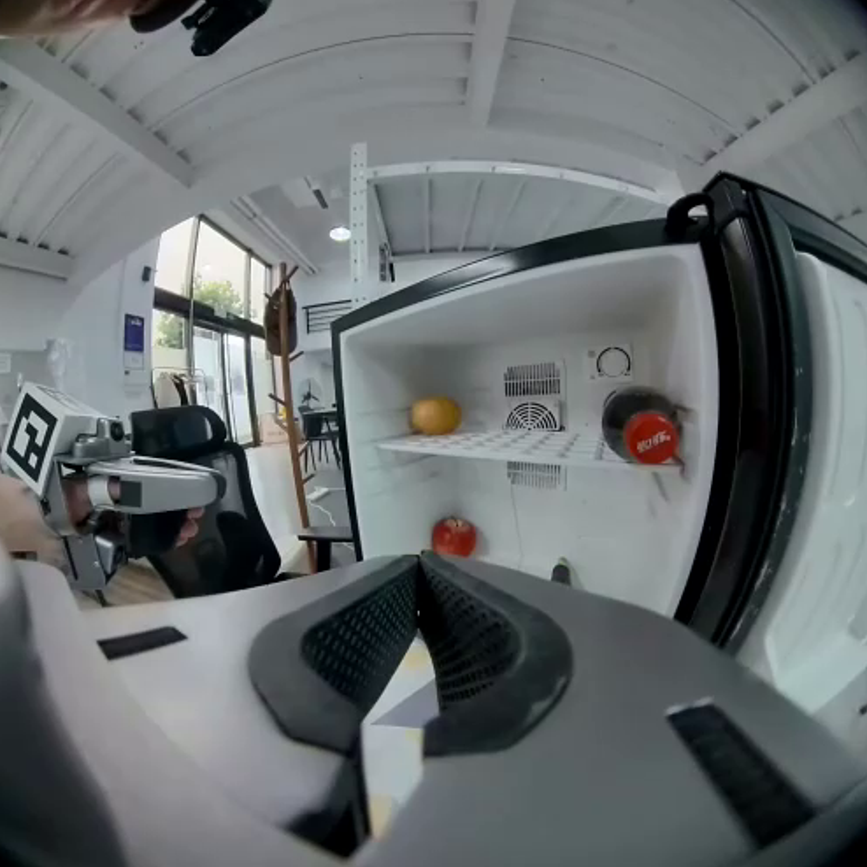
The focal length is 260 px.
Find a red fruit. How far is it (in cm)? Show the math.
Pixel: (455, 536)
Edge pixels: (432, 534), (479, 539)
Span in pixels = √((479 − 432)² + (539 − 534)²) = 47 px
Physical span ≈ 8.6 cm
Distance from the camera = focal length × physical span / span in pixels = 260 × 8.6 / 47 = 47.6 cm
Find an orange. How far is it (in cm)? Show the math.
Pixel: (432, 415)
Edge pixels: (409, 416), (460, 416)
Span in pixels = 460 − 409 = 51 px
Physical span ≈ 7.7 cm
Distance from the camera = focal length × physical span / span in pixels = 260 × 7.7 / 51 = 39.3 cm
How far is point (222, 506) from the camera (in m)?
0.756
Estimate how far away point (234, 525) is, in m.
0.770
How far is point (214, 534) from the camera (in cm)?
69.5
